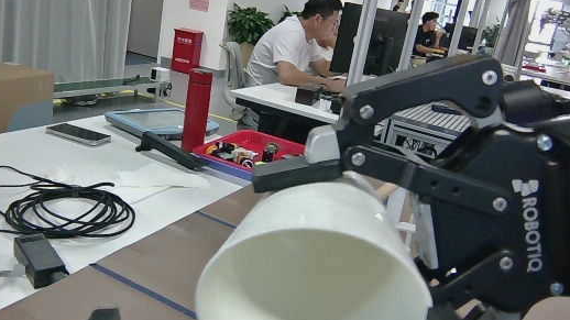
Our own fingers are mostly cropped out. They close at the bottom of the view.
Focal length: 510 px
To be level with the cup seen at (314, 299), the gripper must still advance 0.04 meters.
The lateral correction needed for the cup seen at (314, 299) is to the right.
